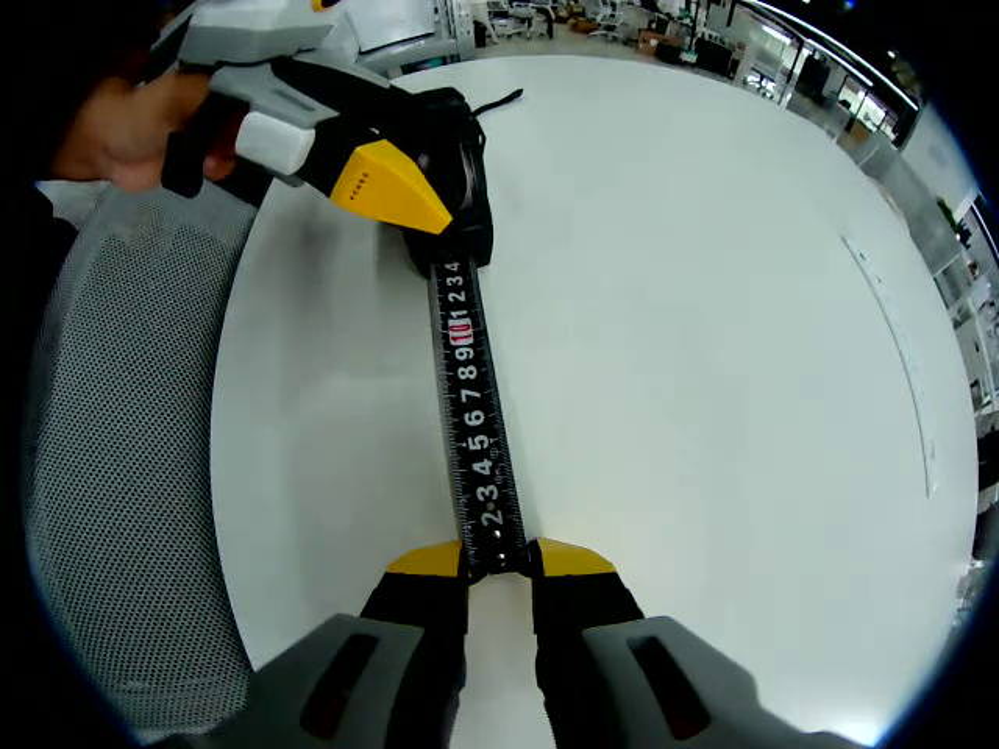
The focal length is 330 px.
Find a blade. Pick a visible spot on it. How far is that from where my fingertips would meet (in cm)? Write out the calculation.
Where the fingertips would meet: at (512, 537), depth: about 12.5 cm
Blade: at (470, 406), depth: about 12.7 cm
Forward = object depth - fingertip depth = 12.7 - 12.5 = 0.2 cm
Right of the fingertips: about -1.6 cm
Down from the fingertips: about -5.4 cm
Straight-line distance = sqrt(forward^2 + right^2 + down^2) = sqrt(0.2^2 + (-1.6)^2 + (-5.4)^2) = 5.6 cm
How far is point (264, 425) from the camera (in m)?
0.149
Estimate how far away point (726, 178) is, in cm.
19.7
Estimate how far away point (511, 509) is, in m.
0.114
